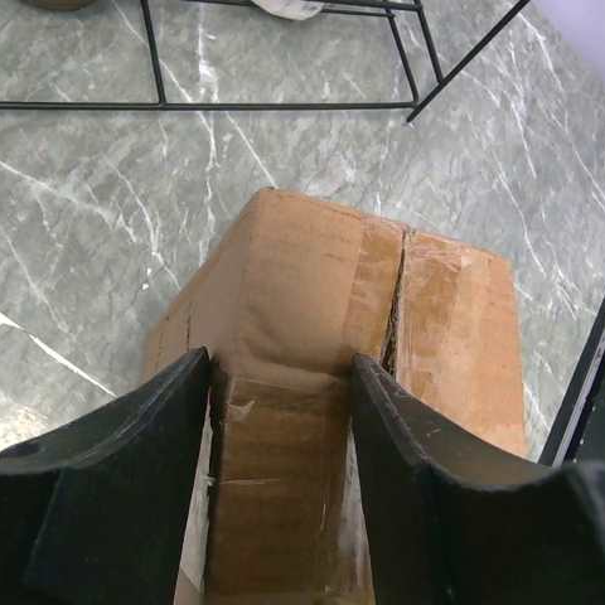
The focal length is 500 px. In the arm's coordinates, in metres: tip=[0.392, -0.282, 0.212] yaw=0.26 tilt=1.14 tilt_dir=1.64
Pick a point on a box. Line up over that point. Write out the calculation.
Box: pixel (313, 282)
Going straight down, the gripper lands at: (278, 364)
Gap right in the picture ≈ 0.003 m
Gap up in the picture ≈ 0.022 m
Picture right, in the arm's axes = (cos(yaw), sin(yaw)) = (cos(0.26), sin(0.26)) = (0.966, 0.257)
Picture up, in the arm's axes = (-sin(yaw), cos(yaw)) = (-0.257, 0.966)
Move = gap right × picture right + gap up × picture up = 0.003 × (0.966, 0.257) + 0.022 × (-0.257, 0.966) = (-0.003, 0.022) m
Target = tip + move = (0.392, -0.282) + (-0.003, 0.022) = (0.389, -0.260) m
Distance to move = √((-0.003)² + 0.022²) = 0.022 m
Lined up before moving (within 0.02 m)? 0.022 ≥ 0.02, so no
